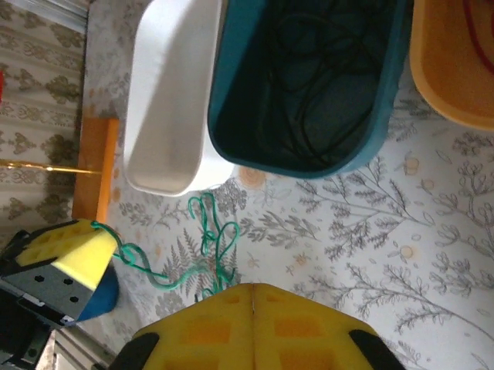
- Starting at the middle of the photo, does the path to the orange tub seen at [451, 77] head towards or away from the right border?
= towards
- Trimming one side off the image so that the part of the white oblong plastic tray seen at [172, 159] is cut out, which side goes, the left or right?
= left
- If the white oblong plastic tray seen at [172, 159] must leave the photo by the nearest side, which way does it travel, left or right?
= left
